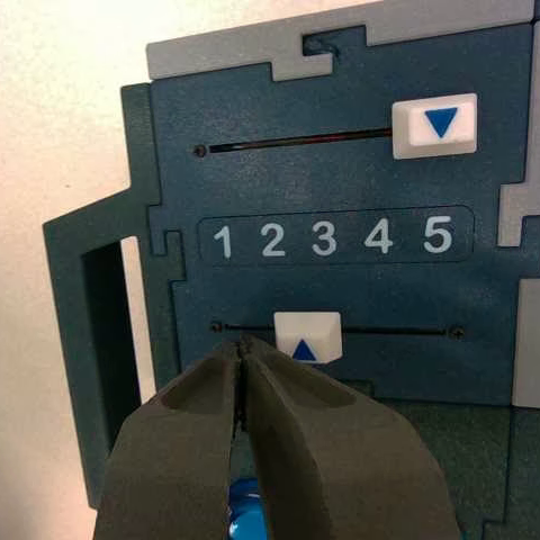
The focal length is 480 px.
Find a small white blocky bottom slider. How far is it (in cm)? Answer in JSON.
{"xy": [306, 329], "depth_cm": 14.2}
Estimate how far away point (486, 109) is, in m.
0.117
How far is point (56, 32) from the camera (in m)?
0.239
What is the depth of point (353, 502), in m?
0.070
